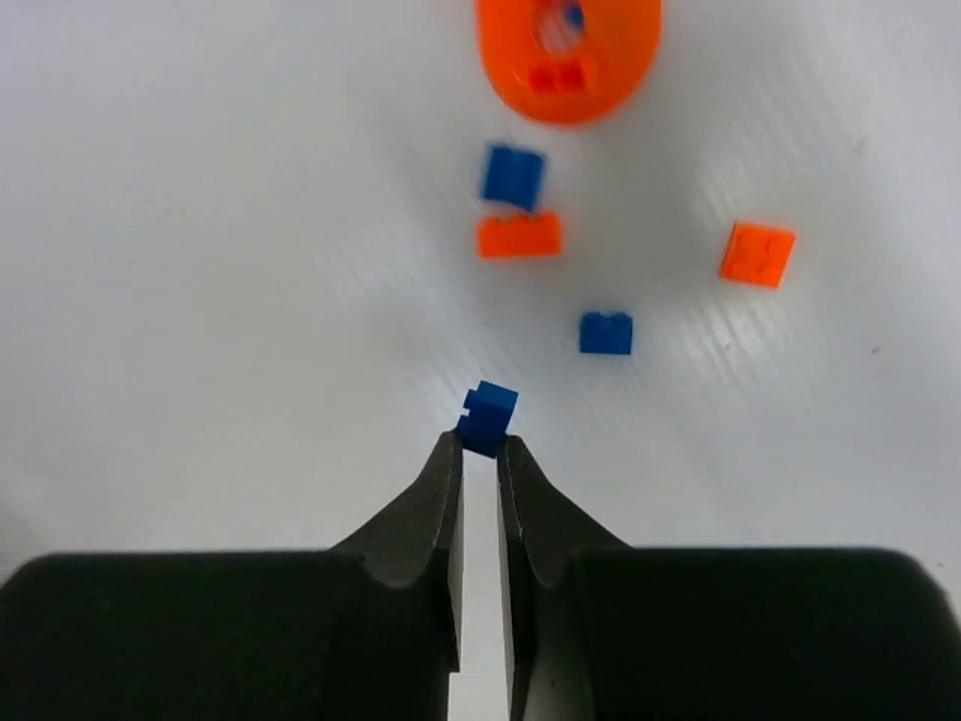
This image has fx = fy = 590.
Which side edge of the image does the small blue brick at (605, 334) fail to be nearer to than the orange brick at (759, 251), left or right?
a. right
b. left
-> a.
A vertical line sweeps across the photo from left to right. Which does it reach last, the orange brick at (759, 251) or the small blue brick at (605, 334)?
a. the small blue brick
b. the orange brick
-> b.
